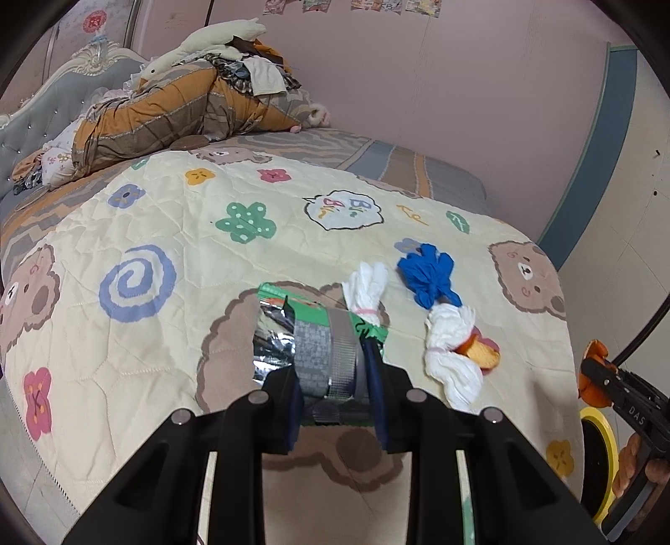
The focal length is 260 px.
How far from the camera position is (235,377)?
0.200 meters

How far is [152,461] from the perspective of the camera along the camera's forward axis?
1.72 inches

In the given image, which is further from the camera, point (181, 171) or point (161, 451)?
point (181, 171)

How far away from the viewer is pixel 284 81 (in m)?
0.990

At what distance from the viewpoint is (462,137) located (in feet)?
4.116

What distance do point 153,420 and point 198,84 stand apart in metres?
1.145

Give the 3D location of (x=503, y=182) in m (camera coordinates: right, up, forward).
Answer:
(1.086, 0.661, 1.304)

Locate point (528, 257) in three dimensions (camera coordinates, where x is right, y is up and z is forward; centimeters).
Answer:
(41.3, 6.0, 43.7)

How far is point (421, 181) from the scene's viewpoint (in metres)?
0.932

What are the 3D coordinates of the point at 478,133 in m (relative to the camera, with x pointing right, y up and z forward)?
(0.875, 0.927, 1.190)

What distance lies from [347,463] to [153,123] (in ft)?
3.760

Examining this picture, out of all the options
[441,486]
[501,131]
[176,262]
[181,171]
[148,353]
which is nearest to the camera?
[441,486]

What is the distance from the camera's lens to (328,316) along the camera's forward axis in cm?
11.3

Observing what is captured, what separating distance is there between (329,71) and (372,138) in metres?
0.566

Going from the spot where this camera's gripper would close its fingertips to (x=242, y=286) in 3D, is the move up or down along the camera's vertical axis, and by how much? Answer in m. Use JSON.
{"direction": "up", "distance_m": 0.033}

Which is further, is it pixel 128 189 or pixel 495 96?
pixel 495 96

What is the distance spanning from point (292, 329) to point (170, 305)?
0.685ft

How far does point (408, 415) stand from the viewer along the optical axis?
7.1cm

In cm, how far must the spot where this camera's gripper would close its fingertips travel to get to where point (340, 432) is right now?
9.8

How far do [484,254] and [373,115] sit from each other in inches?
54.57

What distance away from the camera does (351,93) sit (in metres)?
1.316

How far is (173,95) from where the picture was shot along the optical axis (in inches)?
25.29

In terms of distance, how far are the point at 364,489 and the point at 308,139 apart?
1.308 metres

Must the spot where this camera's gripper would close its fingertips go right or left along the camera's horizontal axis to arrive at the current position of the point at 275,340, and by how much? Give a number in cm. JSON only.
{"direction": "left", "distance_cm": 2.6}

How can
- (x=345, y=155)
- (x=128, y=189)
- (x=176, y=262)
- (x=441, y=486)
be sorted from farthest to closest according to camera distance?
(x=345, y=155)
(x=128, y=189)
(x=176, y=262)
(x=441, y=486)

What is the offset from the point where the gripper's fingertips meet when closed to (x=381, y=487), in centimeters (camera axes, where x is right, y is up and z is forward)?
(3.5, -12.0, 1.9)

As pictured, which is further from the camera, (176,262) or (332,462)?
(176,262)
